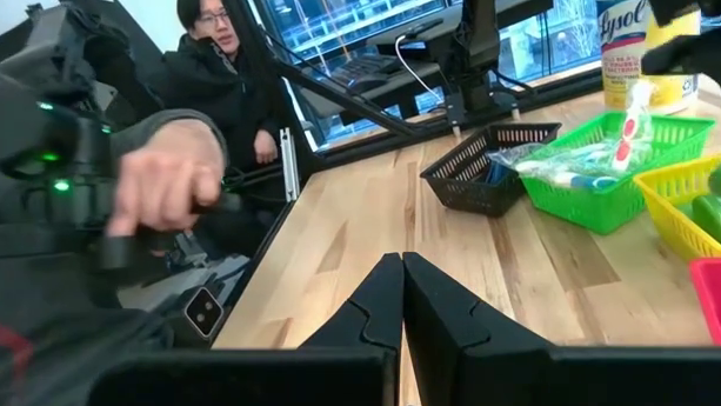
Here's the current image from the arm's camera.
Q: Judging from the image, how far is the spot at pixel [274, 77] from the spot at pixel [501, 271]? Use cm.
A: About 56 cm.
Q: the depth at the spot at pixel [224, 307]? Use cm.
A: About 46 cm.
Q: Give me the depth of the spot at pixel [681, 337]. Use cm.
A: About 25 cm.
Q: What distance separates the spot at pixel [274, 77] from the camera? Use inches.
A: About 28 in.
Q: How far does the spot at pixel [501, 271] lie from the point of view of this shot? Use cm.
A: About 36 cm.
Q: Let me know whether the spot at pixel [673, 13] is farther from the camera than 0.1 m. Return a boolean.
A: True
